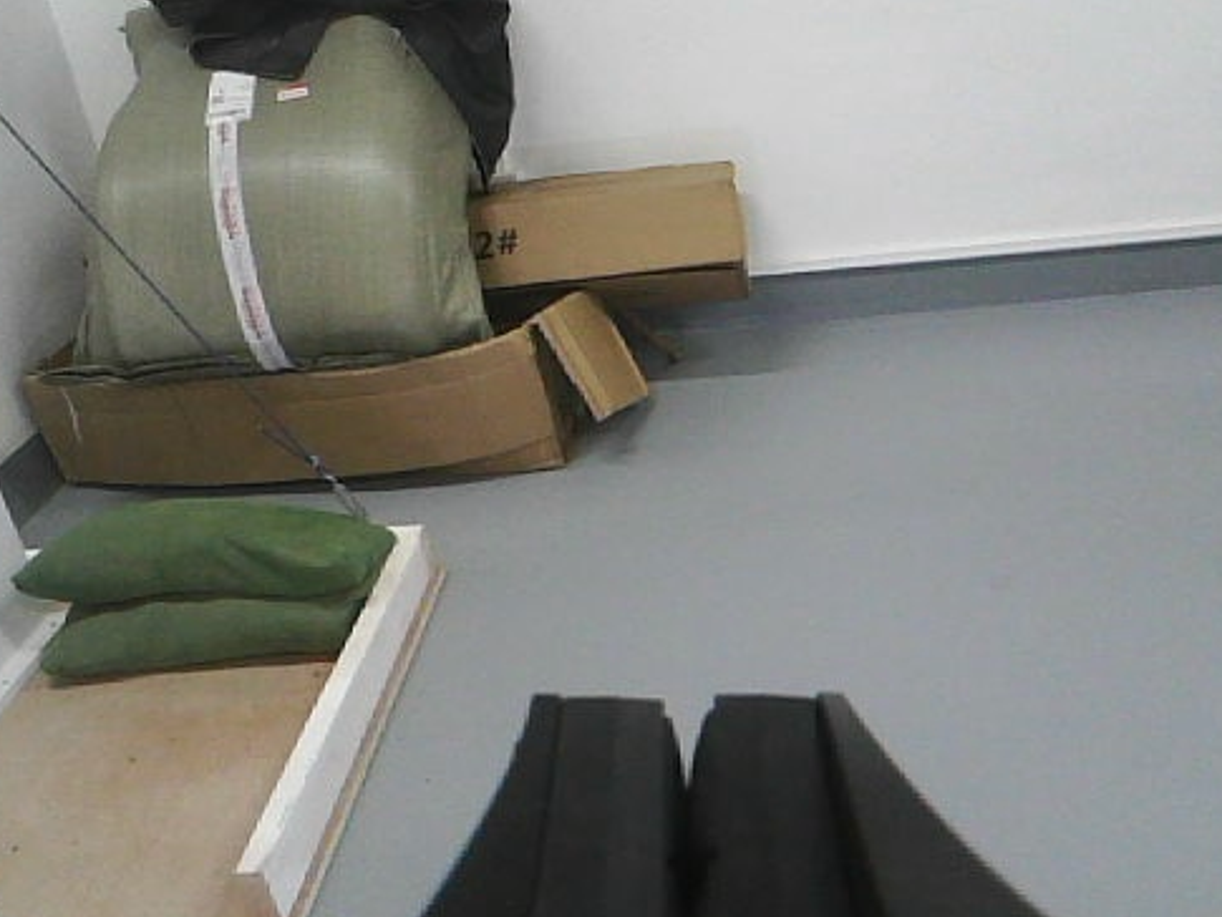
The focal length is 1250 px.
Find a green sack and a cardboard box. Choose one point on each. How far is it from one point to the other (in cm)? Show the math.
Green sack: at (202, 545), depth ≈ 162.2 cm
Cardboard box: at (477, 409), depth ≈ 200.7 cm
Offset across the image ≈ 34.6 cm
Depth offset = 200.7 − 162.2 = 38.5 cm
Distance = √(offset across the image² + depth offset²) = √(34.6² + 38.5²) = 51.8 cm
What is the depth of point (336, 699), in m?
1.46
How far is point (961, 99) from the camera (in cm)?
230.9
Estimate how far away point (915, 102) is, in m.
2.31
